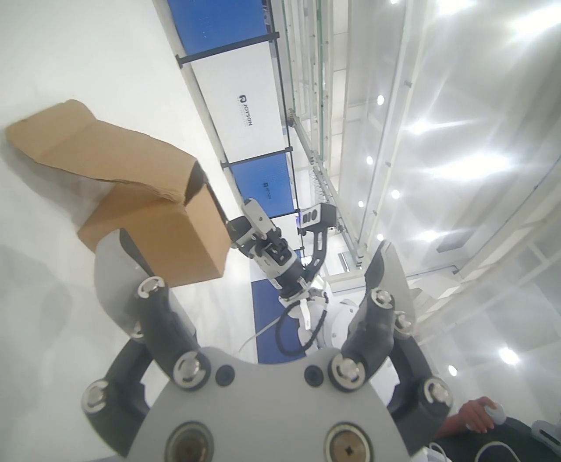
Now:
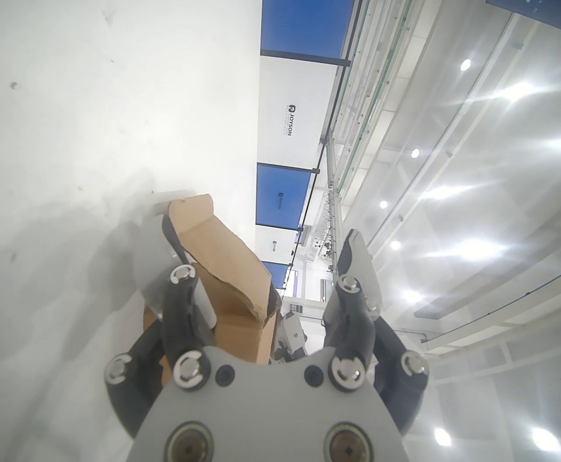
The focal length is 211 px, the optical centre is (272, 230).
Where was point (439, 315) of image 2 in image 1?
[461, 242]
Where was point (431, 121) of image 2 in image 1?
[382, 62]
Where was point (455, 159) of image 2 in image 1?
[417, 87]
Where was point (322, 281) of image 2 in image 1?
[340, 254]
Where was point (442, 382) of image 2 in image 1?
[487, 304]
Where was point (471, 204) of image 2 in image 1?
[450, 124]
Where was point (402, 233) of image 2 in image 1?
[396, 179]
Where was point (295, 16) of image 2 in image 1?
[213, 13]
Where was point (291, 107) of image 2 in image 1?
[241, 98]
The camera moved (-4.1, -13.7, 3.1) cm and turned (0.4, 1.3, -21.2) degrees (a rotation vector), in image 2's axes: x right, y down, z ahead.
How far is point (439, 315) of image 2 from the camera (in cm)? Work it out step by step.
Same point in image 1: (461, 242)
Lens distortion: too large to triangulate
Estimated depth: about 532.9 cm
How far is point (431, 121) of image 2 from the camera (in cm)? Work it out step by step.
Same point in image 1: (382, 62)
Lens distortion: too large to triangulate
Estimated depth: about 383.6 cm
